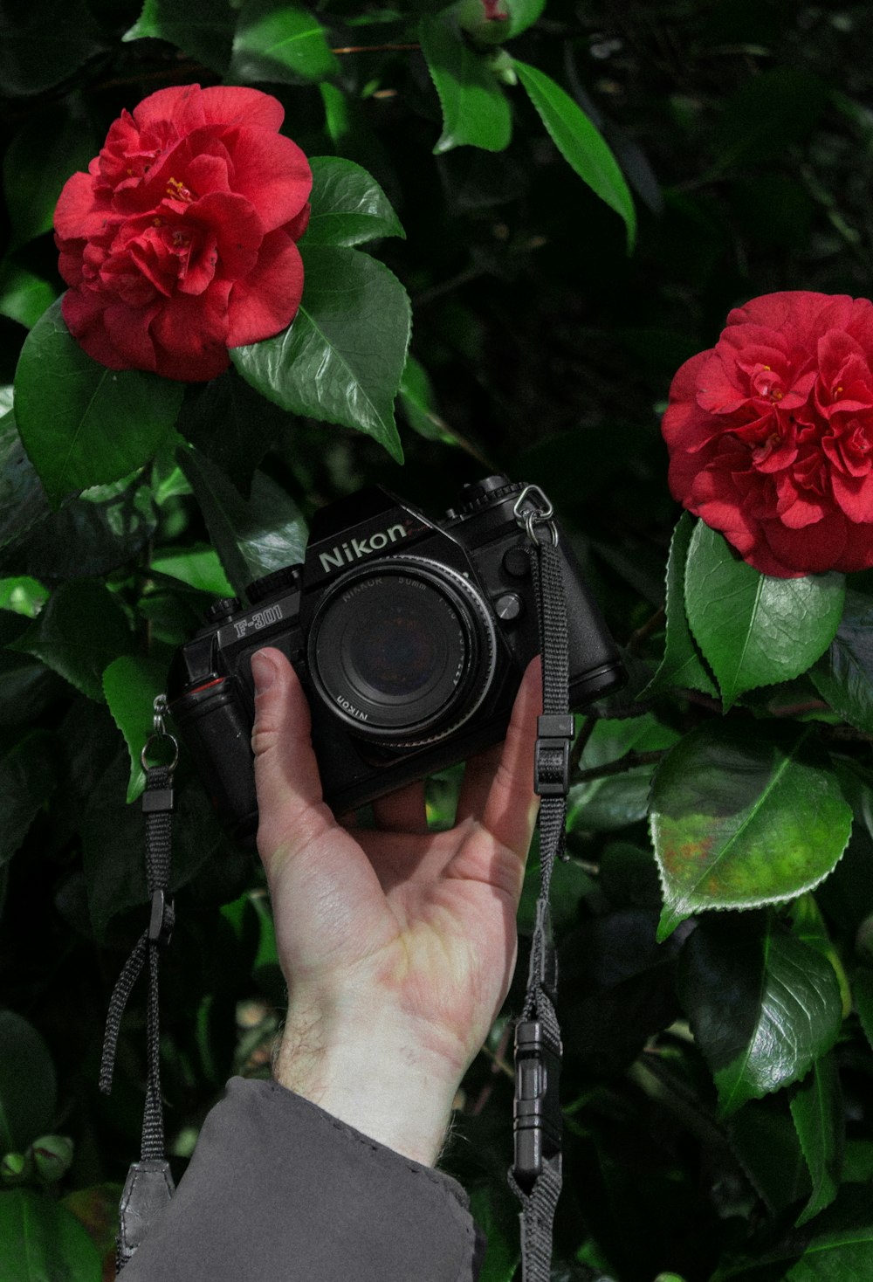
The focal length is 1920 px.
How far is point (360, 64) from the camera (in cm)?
71.2
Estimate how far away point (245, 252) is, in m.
0.596
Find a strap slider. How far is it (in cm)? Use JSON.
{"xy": [535, 1101], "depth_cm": 56.7}
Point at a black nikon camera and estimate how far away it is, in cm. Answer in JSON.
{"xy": [383, 645], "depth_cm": 63.9}
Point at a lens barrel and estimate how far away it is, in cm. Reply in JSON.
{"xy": [402, 651], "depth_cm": 64.1}
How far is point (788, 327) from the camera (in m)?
0.609
